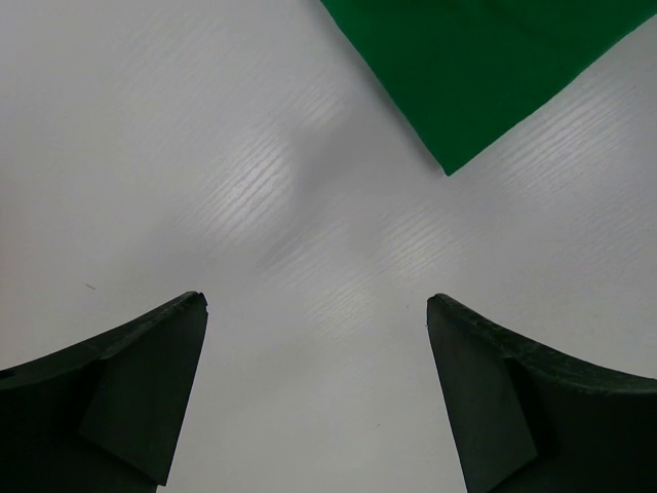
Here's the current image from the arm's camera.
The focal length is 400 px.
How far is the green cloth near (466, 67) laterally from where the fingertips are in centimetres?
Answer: 7.5 cm to the right
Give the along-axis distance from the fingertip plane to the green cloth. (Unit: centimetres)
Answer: approximately 11.8 cm
